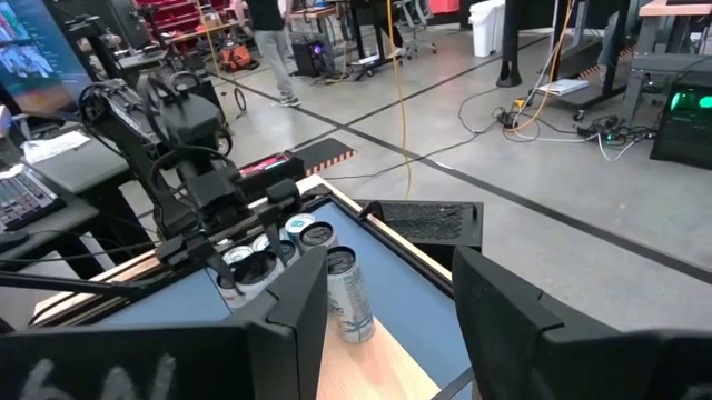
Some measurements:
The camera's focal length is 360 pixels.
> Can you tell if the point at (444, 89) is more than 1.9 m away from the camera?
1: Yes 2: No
1
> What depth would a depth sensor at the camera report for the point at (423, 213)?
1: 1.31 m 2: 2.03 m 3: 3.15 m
1
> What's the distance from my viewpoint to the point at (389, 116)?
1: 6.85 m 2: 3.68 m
2
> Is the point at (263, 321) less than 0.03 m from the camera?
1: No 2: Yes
1
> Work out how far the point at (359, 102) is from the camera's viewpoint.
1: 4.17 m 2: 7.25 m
1
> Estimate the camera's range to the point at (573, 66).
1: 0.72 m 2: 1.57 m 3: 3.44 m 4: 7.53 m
3
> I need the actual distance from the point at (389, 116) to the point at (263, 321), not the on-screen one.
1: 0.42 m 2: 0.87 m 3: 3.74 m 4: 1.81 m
3
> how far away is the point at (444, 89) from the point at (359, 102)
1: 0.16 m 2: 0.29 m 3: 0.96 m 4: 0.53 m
3
